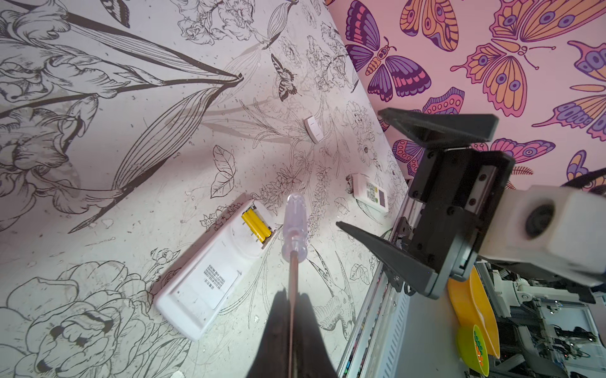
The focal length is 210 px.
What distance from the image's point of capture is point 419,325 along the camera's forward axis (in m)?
0.510

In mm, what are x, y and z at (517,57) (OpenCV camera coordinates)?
(536, -280, 502)

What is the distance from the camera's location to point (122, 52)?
228 mm

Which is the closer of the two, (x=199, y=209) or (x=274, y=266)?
(x=199, y=209)

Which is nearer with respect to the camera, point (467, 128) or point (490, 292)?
point (467, 128)

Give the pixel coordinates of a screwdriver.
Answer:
(294, 225)

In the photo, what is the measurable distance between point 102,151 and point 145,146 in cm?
3.5

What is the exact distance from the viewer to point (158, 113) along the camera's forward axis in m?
0.237

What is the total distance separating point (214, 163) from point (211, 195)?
40 mm

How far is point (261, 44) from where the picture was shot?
15.17 inches

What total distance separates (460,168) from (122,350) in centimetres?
32.0

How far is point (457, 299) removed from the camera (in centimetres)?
65.7

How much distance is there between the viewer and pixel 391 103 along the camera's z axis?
69.1 cm

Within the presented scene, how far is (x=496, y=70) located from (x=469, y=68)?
57 mm

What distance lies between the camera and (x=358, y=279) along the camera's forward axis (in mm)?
402

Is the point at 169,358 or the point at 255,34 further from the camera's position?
the point at 255,34

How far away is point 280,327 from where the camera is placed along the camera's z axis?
0.072 meters

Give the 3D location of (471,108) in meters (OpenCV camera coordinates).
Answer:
(0.498, -0.196, 0.585)
